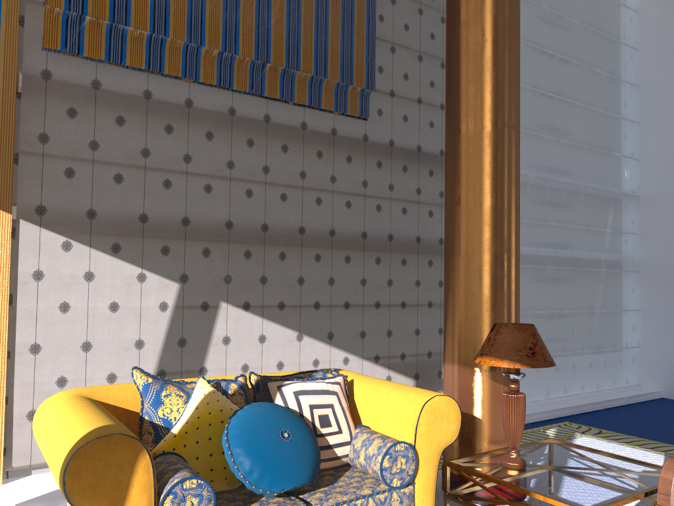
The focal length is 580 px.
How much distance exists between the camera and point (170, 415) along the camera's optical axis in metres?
2.66

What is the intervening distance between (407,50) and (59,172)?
3.41m

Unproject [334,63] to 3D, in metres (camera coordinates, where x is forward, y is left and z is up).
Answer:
(5.02, 0.13, 1.68)

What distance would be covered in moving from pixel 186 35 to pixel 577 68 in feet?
16.1

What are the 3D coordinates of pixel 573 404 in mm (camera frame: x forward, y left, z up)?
(6432, -2469, -1603)

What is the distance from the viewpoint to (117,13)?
3993 millimetres

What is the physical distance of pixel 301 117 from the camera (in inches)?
197

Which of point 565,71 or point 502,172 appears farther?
point 565,71

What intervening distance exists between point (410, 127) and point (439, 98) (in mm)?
528

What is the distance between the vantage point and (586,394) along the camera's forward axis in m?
7.00

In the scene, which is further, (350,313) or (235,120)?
(350,313)

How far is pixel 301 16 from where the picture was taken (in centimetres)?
485

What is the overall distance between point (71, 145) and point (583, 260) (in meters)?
5.67

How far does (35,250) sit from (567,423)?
504cm

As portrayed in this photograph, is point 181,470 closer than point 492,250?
Yes

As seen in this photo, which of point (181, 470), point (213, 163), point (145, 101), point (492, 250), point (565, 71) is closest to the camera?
point (181, 470)

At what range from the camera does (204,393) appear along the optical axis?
2.69 m

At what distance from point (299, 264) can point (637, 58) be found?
5.89 meters

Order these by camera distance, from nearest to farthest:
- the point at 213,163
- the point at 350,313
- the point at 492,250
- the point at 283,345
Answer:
1. the point at 492,250
2. the point at 213,163
3. the point at 283,345
4. the point at 350,313

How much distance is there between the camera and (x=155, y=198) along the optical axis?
426 centimetres

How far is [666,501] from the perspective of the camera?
9.18 feet

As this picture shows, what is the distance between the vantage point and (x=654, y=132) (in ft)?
25.2

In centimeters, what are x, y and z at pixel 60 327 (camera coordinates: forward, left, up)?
(387, 192, -45)
